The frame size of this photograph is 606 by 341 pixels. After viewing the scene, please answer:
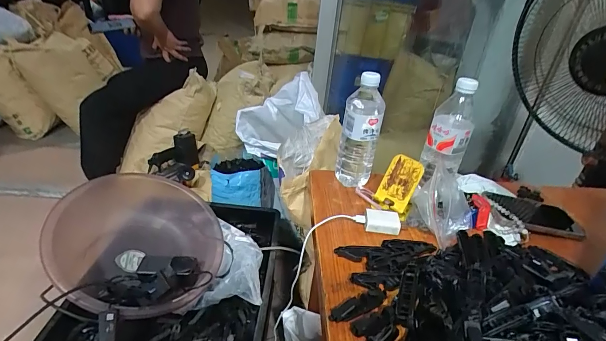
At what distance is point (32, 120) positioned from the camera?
185.2 centimetres

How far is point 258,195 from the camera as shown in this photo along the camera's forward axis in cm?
107.1

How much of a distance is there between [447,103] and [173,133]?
3.562 ft

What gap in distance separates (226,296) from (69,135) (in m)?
1.688

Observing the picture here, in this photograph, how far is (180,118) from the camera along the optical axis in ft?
4.438

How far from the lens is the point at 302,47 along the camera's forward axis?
171.5cm

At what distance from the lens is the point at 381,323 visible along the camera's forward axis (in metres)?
0.382

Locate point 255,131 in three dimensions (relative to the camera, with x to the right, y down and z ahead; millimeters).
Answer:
(-155, -127, 1120)

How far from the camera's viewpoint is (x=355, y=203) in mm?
623

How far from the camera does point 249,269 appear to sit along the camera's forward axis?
0.787 metres

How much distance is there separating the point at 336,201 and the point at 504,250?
10.52 inches

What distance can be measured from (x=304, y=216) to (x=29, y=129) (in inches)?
74.92

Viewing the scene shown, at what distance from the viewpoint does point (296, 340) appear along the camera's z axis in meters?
0.684

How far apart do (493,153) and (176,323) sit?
1.402m

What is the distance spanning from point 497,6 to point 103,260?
157.3 cm

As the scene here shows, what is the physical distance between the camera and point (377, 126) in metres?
0.589

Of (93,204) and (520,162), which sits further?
(520,162)

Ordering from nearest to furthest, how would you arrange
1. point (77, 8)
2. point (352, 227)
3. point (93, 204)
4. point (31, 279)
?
point (352, 227) < point (93, 204) < point (31, 279) < point (77, 8)

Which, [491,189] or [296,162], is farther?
[296,162]

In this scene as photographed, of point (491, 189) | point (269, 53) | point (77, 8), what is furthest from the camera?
point (77, 8)

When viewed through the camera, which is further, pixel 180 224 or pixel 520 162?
pixel 520 162

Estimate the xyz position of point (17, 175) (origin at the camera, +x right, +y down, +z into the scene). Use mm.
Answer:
(-1364, 22, 1624)

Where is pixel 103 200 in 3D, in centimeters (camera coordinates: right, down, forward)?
(-52.7, 7.9, 90.1)
